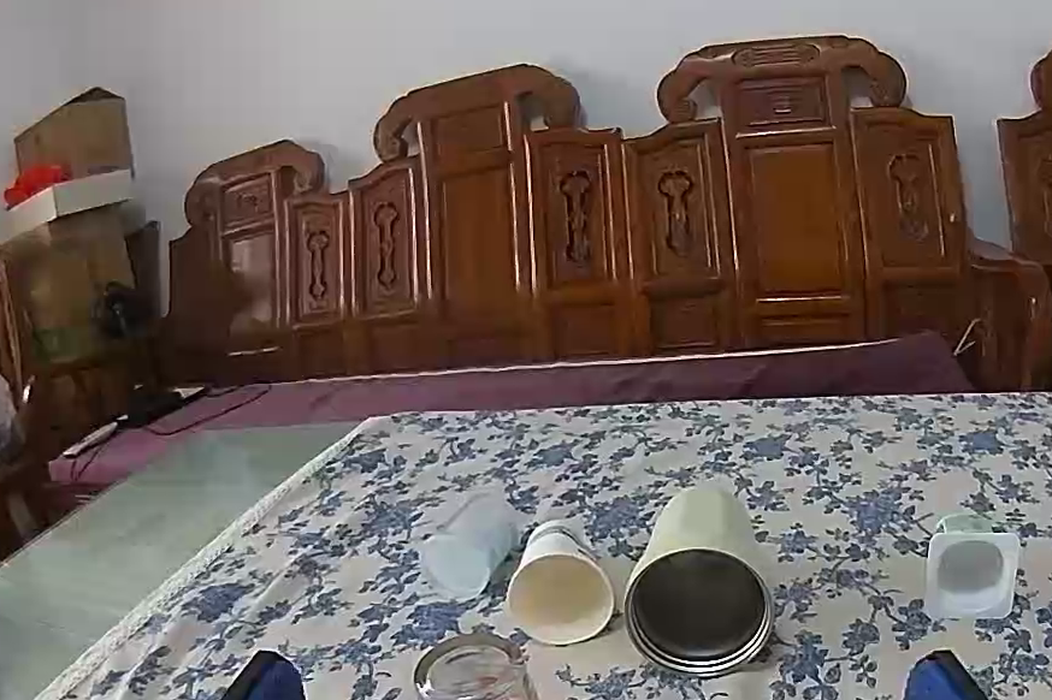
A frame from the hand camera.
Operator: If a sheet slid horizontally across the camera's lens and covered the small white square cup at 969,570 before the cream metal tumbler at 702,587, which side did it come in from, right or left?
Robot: right
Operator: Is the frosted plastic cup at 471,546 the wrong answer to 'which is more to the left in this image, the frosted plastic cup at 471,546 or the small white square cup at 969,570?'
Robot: no
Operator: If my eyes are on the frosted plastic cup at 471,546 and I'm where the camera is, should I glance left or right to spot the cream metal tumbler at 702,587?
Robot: right
